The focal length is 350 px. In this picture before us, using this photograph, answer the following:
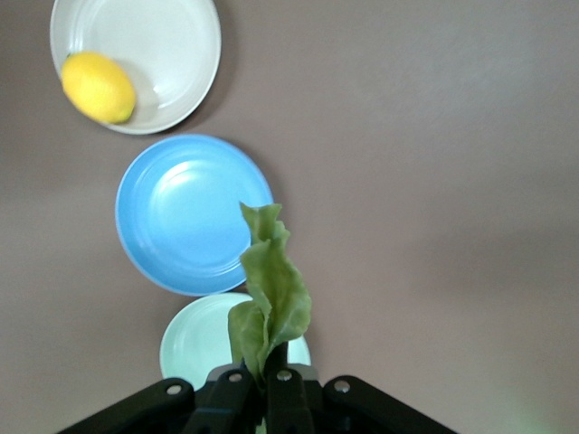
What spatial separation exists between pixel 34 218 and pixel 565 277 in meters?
0.691

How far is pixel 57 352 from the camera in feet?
1.664

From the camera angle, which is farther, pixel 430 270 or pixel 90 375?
pixel 90 375

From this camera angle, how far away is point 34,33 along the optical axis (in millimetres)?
424

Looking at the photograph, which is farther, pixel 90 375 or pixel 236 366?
pixel 90 375

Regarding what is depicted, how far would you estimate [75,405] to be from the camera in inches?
20.57

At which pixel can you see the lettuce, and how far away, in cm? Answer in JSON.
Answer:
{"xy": [270, 295], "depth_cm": 13.6}

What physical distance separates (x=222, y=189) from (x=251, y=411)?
0.340m

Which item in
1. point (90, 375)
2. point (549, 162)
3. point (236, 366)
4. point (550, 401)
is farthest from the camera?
point (90, 375)

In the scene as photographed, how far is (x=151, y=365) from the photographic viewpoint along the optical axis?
497 millimetres

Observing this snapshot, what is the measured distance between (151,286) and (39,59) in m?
0.317

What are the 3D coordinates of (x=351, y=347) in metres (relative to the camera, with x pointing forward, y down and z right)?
(0.468, 0.173, 0.080)

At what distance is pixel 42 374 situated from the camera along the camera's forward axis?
517 mm

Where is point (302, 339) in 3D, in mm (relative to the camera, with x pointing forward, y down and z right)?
(450, 156, 14)

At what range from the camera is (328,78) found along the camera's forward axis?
406 millimetres

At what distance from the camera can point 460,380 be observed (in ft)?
1.523

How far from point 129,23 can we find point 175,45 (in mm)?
61

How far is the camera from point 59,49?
0.411 meters
